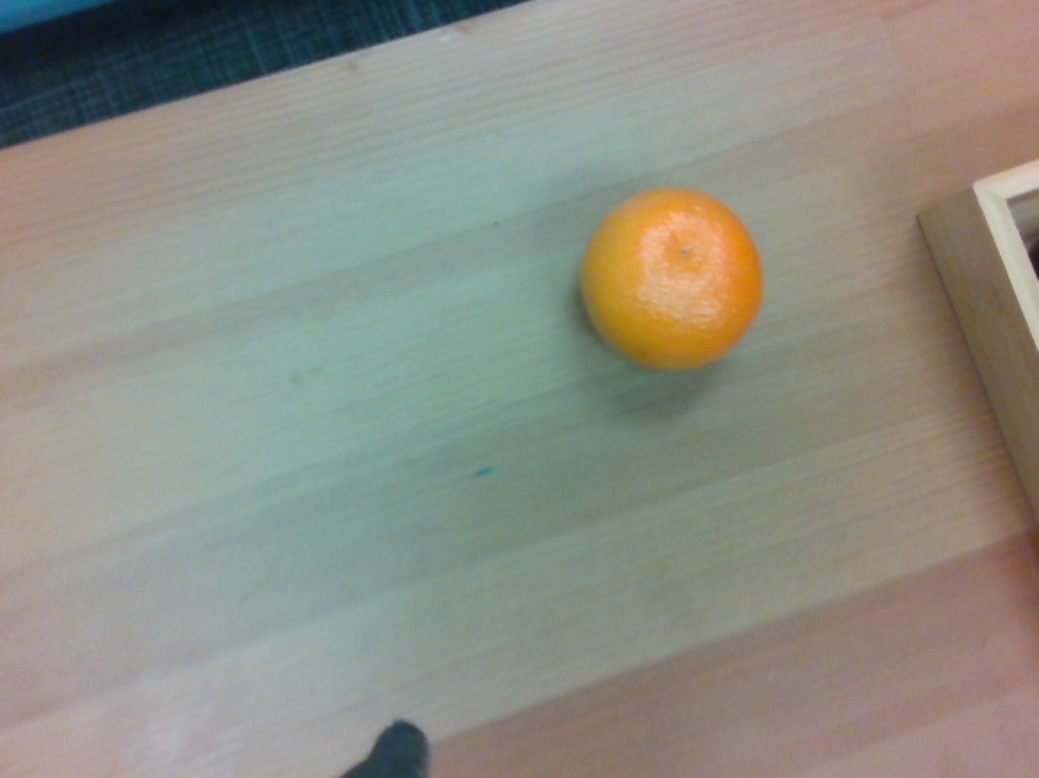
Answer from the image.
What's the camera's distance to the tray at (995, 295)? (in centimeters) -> Somewhere near 31.7 centimeters.
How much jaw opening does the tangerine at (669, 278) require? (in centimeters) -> Around 5.1 centimeters across.
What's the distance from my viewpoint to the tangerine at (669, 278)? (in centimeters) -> The tangerine at (669, 278) sits about 30.2 centimeters away.
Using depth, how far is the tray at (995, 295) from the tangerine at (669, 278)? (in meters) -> About 0.098 meters.
